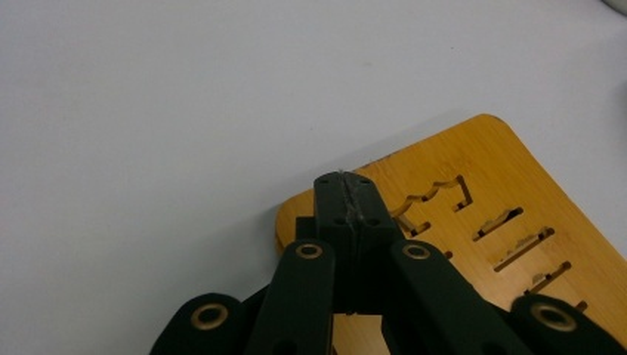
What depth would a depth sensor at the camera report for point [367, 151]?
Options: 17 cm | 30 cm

17 cm

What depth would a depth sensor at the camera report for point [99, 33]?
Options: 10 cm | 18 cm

18 cm

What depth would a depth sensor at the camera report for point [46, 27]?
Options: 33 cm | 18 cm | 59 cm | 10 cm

18 cm

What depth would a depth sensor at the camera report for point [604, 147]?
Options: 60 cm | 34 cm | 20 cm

20 cm

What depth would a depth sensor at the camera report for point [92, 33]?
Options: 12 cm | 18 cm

18 cm

